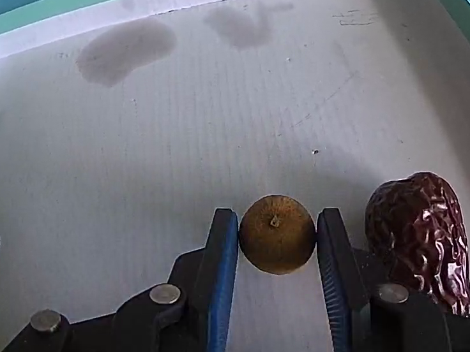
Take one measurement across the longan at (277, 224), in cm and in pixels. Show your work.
Real span: about 2.6 cm
Endpoints: (277, 194), (277, 275)
Span in the image = 275 - 194 = 81 px
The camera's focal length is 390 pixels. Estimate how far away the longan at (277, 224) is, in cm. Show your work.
Distance from the camera = focal length * real span / span in the image = 390 * 2.6 / 81 = 12.5 cm
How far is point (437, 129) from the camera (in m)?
0.162
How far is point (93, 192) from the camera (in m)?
0.157
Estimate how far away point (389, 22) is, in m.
0.206
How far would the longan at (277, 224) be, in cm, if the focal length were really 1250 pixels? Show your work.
Distance from the camera = focal length * real span / span in the image = 1250 * 2.6 / 81 = 40.1 cm
